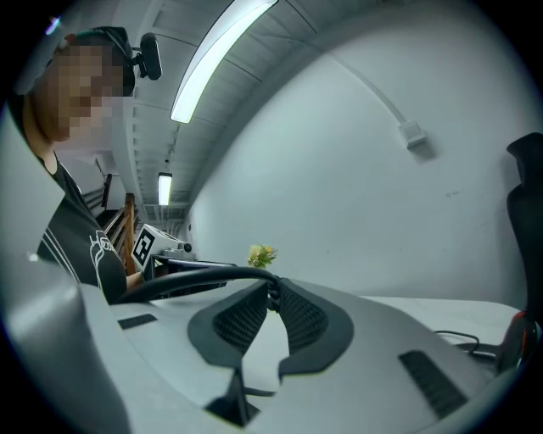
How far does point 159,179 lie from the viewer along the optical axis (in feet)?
5.034

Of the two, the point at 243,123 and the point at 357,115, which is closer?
the point at 357,115

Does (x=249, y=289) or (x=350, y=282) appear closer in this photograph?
(x=249, y=289)

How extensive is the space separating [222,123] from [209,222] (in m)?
1.370

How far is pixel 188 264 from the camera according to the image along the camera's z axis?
15.3 cm

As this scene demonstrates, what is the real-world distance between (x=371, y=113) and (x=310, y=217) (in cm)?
60.7

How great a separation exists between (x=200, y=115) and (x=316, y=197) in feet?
5.346

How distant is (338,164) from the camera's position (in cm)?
55.2

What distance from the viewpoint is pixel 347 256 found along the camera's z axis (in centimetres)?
53.1

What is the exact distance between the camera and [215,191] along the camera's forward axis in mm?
1604

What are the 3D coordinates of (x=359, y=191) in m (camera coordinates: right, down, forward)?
(0.383, -0.110, 0.494)

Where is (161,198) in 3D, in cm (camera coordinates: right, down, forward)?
(-214.1, -33.8, 202.9)

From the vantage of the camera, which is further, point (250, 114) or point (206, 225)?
point (206, 225)

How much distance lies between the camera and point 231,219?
50.68 inches

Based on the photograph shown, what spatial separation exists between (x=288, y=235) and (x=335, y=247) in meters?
0.295

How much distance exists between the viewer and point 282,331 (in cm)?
38.3

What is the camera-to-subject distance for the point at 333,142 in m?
0.559
